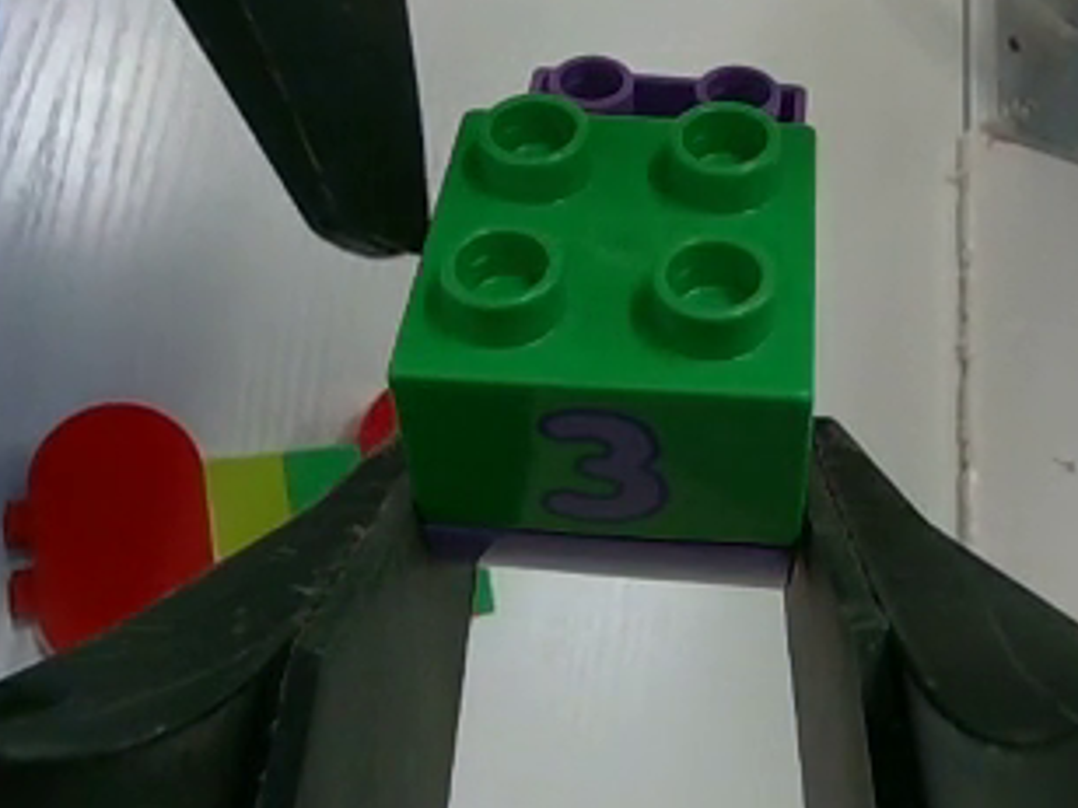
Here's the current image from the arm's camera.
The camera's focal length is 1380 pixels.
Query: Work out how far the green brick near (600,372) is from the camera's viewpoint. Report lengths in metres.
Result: 0.102
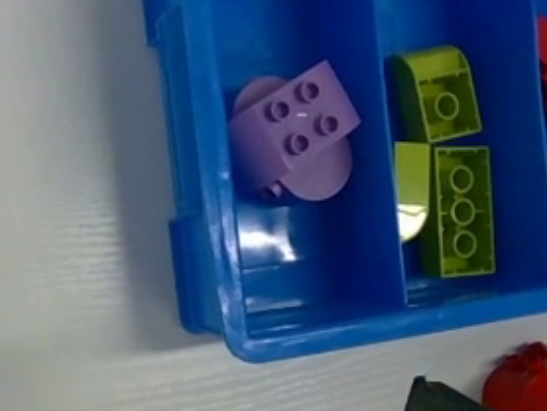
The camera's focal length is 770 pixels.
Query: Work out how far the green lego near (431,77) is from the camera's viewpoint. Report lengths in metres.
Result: 0.372
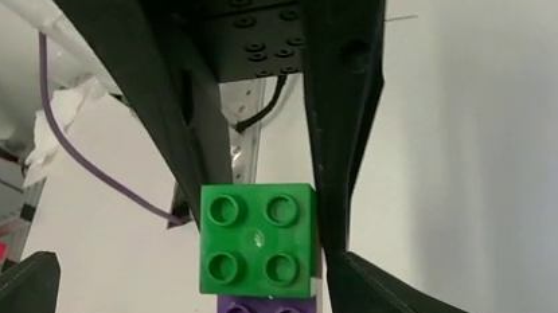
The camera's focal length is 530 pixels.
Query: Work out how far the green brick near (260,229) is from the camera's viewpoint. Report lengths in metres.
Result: 0.149
